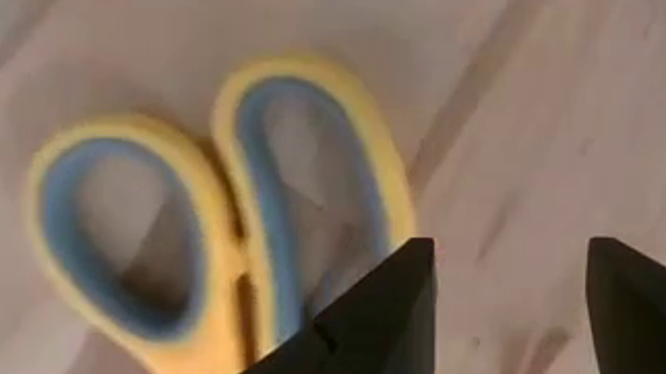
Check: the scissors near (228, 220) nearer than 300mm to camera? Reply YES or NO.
YES.
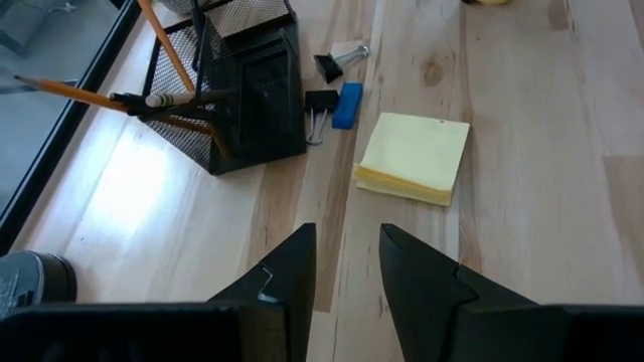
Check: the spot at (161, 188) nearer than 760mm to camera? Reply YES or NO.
YES.
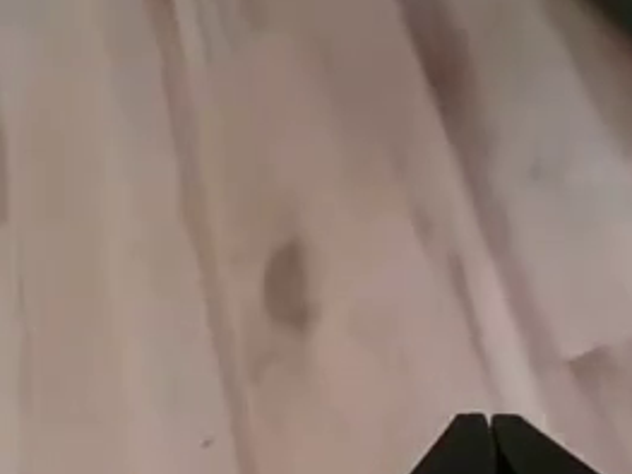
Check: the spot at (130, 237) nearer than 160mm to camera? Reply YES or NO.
NO.
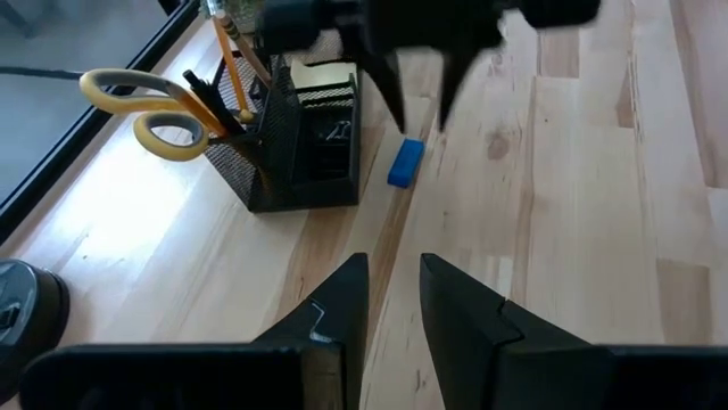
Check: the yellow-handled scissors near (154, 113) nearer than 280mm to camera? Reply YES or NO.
YES.
